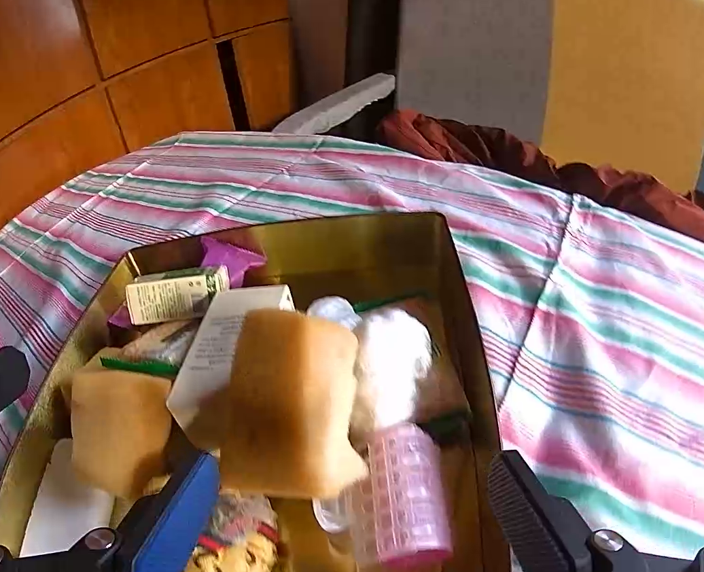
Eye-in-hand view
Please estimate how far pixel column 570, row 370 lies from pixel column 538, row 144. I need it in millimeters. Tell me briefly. The distance of pixel column 570, row 370 from pixel column 538, row 144 is about 779 millimeters.
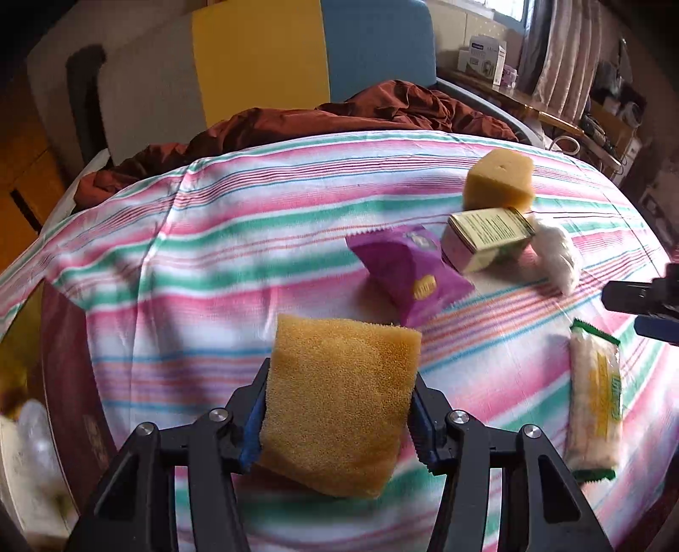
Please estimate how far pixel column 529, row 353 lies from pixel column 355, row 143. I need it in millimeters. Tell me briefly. The distance of pixel column 529, row 353 from pixel column 355, row 143 is about 267 millimeters.
